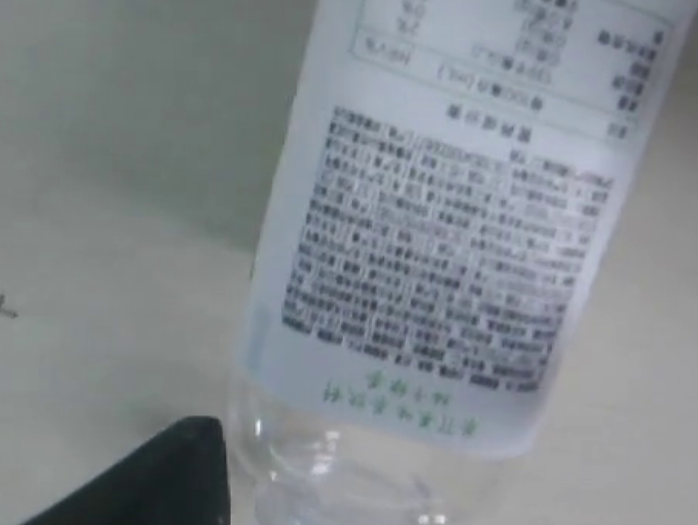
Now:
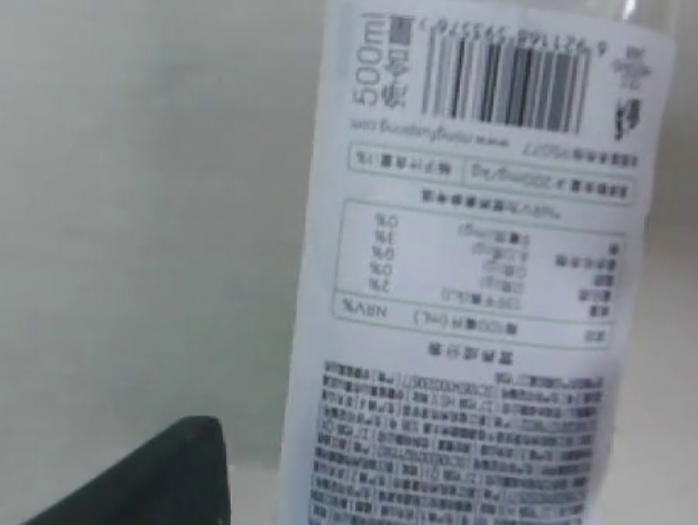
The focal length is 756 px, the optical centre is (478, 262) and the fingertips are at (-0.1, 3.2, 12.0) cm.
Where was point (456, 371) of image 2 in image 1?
[471, 140]
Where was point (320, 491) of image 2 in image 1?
[309, 245]
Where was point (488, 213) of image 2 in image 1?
out of view
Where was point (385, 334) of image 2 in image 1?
[404, 85]
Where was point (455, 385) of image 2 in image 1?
[467, 155]
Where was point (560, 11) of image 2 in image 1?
out of view
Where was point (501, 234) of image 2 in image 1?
out of view
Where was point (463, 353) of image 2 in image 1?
[482, 121]
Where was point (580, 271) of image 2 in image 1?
[620, 54]
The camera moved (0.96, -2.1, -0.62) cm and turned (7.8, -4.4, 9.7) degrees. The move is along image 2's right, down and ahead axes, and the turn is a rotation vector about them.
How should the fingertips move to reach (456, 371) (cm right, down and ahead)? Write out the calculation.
Match in image 1: (471, 140)
Lens distortion: small
Without the rotation = (471, 140) rotated by (-7.8, 4.4, -9.7) degrees = (517, 241)
Shift in y = 241 - 371 = -130 px
Pixels from centre = 241 - 262 = -21 px
Depth = (focal length · move down - pixels from centre · move ahead) / shift = (756 · (-2.1) - (-21) · (-0.62)) / (-130) = (-1587.6 - 13.02) / (-130) = -1600.62 / (-130) = 12.3 cm
Right of the camera = (x - centre x) · depth / focal length = (456 - 478) · 12.3 / 756 = -0.4 cm
Down from the camera = (y - centre y) · depth / focal length = (371 - 262) · 12.3 / 756 = 1.8 cm
Offset = (right, down, depth) - fingertips = (-0.4, 1.8, 12.3) - (-0.1, 3.2, 12.0) = (-0.3, -1.4, 0.3) cm
Is that point where the fingertips would close? maybe
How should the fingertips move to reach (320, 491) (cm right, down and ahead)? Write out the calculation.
Match in image 1: (309, 245)
Lens distortion: small
Without the rotation = (309, 245) rotated by (-7.8, 4.4, -9.7) degrees = (376, 371)
Shift in y = 371 - 491 = -120 px
Pixels from centre = 371 - 262 = 109 px
Depth = (focal length · move down - pixels from centre · move ahead) / shift = (756 · (-2.1) - 109 · (-0.62)) / (-120) = (-1587.6 - (-67.58)) / (-120) = -1520.02 / (-120) = 12.7 cm
Right of the camera = (x - centre x) · depth / focal length = (320 - 478) · 12.7 / 756 = -2.7 cm
Down from the camera = (y - centre y) · depth / focal length = (491 - 262) · 12.7 / 756 = 3.8 cm
Offset = (right, down, depth) - fingertips = (-2.7, 3.8, 12.7) - (-0.1, 3.2, 12.0) = (-2.6, 0.6, 0.7) cm
Is that point where the fingertips would close? maybe
